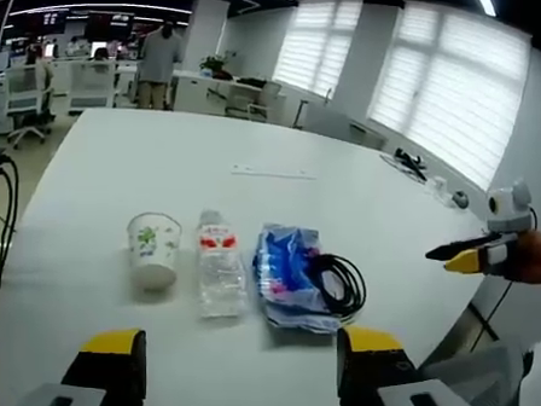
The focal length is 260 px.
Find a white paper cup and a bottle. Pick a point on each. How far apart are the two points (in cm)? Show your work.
White paper cup: at (153, 232), depth ≈ 29.6 cm
Bottle: at (221, 268), depth ≈ 30.4 cm
Gap in the image plane ≈ 9.2 cm
Depth gap = 30.4 - 29.6 = 0.8 cm
Straight-line distance = √(gap in the image plane² + depth gap²) = √(9.2² + 0.8²) = 9.2 cm
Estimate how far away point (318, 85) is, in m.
3.531
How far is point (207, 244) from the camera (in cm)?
32.1
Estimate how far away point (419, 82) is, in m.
2.035
